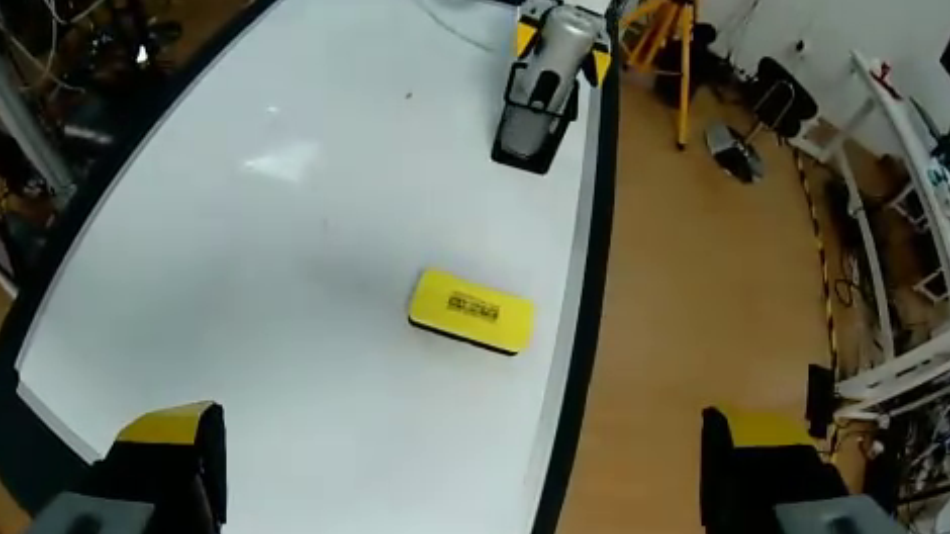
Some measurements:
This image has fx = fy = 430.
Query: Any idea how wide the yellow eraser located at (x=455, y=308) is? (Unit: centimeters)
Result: 5.4
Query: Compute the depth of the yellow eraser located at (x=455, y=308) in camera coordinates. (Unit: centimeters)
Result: 37.7
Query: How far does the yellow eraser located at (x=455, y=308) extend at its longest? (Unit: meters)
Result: 0.111
